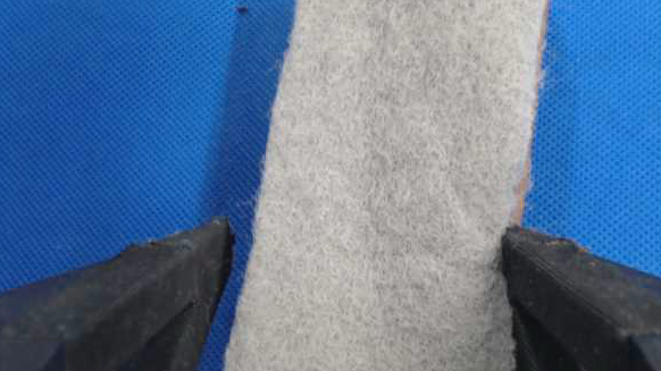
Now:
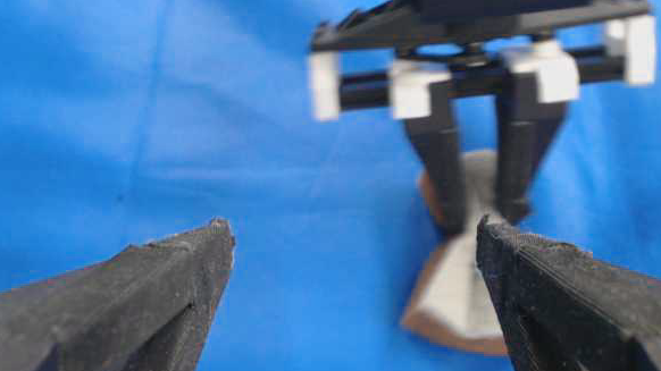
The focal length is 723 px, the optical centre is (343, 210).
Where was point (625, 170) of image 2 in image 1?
out of view
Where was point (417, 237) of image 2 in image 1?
out of view
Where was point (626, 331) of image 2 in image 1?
on the gripper
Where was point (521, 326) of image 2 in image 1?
on the gripper
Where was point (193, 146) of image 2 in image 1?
out of view
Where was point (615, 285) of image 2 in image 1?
on the gripper
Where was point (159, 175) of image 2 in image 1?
out of view
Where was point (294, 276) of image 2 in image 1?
out of view
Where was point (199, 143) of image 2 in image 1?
out of view
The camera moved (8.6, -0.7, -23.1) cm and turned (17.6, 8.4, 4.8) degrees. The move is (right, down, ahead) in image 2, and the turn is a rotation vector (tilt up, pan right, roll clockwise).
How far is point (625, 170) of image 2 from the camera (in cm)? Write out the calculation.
Same point in image 1: out of view, so can't triangulate
Estimated depth: about 38.2 cm
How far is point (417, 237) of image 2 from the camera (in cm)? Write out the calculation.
Same point in image 1: out of view, so can't triangulate
Estimated depth: about 38.0 cm
